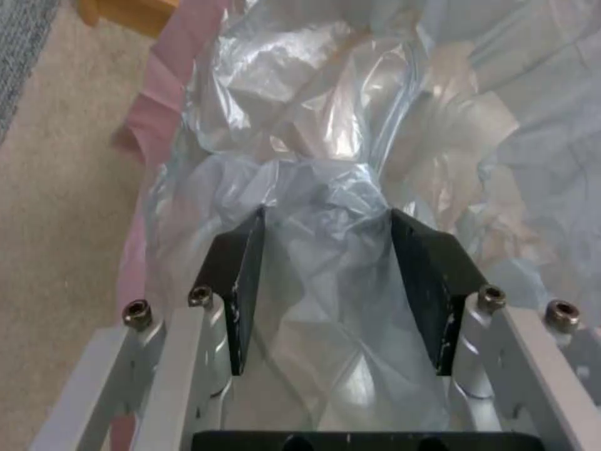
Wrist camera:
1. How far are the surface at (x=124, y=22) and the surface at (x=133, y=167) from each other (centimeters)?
About 15.2 centimeters.
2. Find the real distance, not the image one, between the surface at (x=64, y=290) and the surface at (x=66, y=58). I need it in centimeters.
About 21.5 centimeters.
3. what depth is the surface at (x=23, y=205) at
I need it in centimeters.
About 32.3 centimeters.
